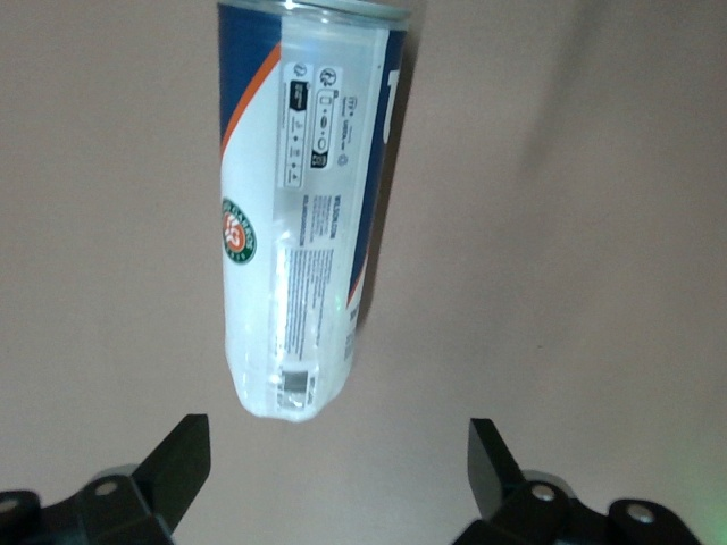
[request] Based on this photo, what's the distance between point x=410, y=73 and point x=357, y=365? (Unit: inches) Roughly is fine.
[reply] approximately 8 inches
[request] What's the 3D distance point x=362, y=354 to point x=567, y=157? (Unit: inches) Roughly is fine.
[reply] approximately 7 inches
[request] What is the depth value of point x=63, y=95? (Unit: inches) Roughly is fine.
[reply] approximately 9 inches
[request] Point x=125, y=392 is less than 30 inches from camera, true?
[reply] yes
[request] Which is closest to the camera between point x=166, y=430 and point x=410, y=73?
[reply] point x=410, y=73
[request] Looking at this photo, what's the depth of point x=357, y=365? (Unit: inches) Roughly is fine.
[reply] approximately 12 inches
